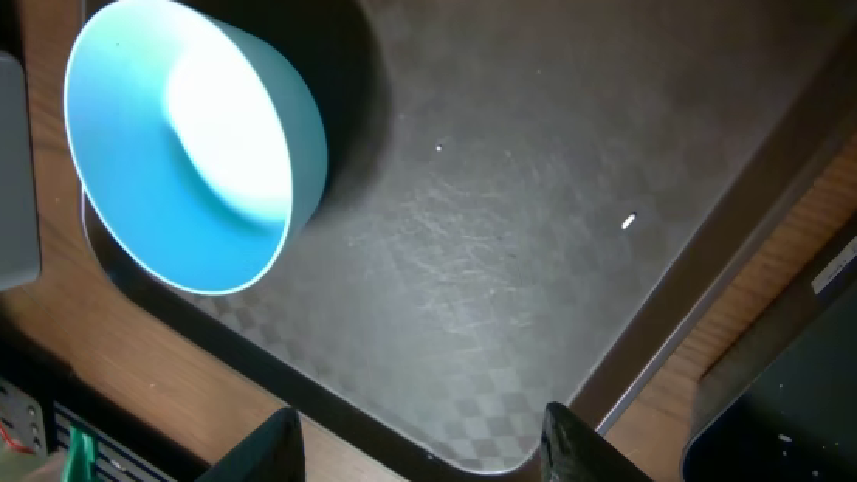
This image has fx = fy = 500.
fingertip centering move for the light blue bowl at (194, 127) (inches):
left 4.3 / up 1.1
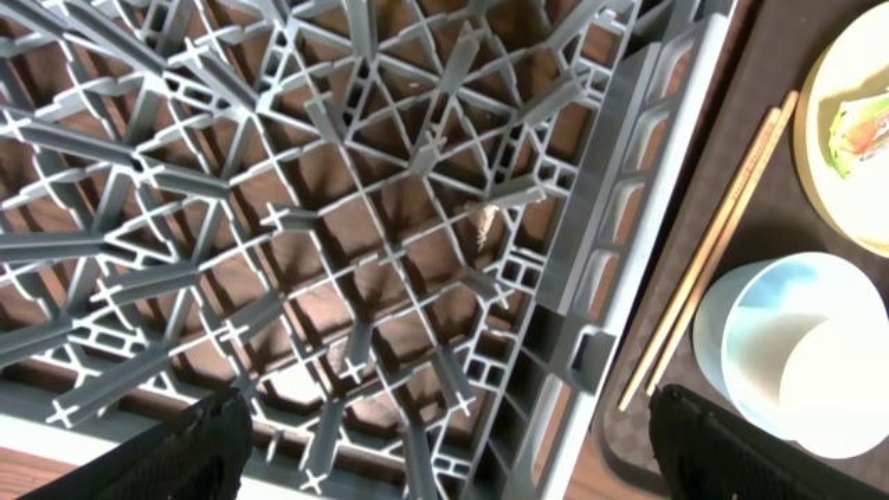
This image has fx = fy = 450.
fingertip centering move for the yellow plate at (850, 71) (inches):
right 11.3 / up 1.8
